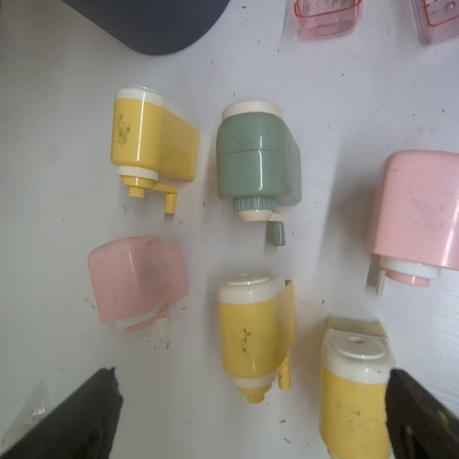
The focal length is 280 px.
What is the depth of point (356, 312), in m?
0.248
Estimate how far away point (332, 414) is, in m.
0.175
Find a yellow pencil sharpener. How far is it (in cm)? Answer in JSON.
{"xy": [358, 363], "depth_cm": 17.0}
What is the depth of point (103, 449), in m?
0.082
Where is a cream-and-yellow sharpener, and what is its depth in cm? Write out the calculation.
Pixel: (256, 297)
Opposite edges: (255, 274), (260, 402)
Span in the image = √((260 − 255)² + (402 − 274)²) = 128 px
Real span ≈ 8.9 cm
Depth = focal length × real span / span in the image = 280 × 8.9 / 128 = 19.5 cm
